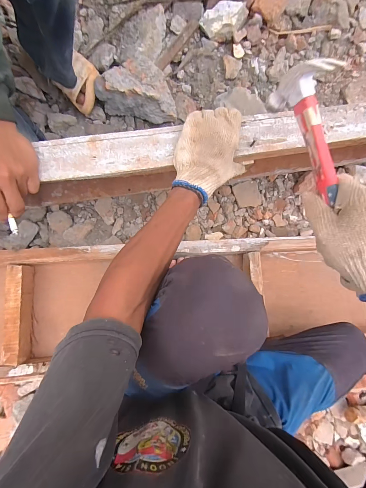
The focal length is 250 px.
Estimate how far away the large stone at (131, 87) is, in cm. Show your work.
Endpoints: (95, 93), (171, 93)
Actual size ≈ 21.7 cm
Apparent size = 171 - 95 = 76 px
Distance = focal length * actual size / apparent size = 250 * 21.7 / 76 = 71.4 cm
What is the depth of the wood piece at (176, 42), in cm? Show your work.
Endpoints: (198, 21), (158, 67)
Actual size ≈ 18.8 cm
Apparent size = sqrt((198 - 158)^2 + (67 - 21)^2) = 61 px
Distance = focal length * actual size / apparent size = 250 * 18.8 / 61 = 77.0 cm
